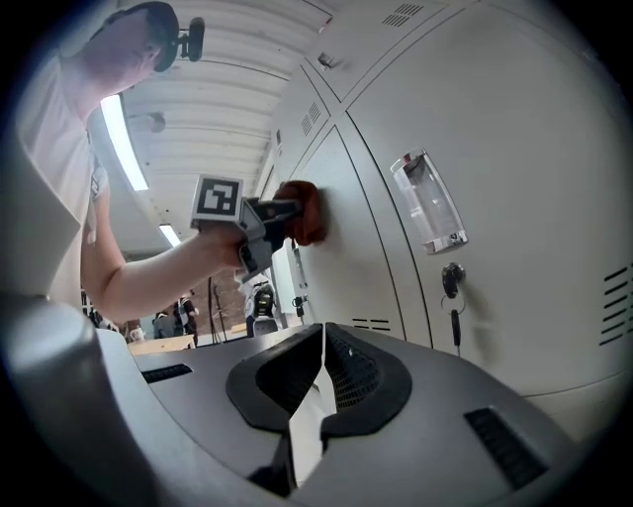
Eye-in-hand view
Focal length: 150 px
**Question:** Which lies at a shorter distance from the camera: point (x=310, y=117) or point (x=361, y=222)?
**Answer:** point (x=361, y=222)

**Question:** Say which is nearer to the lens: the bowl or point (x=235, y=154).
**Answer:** not in this picture

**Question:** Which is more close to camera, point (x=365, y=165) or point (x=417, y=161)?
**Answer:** point (x=417, y=161)

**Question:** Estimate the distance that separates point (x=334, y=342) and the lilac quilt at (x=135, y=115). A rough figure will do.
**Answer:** lilac quilt not visible

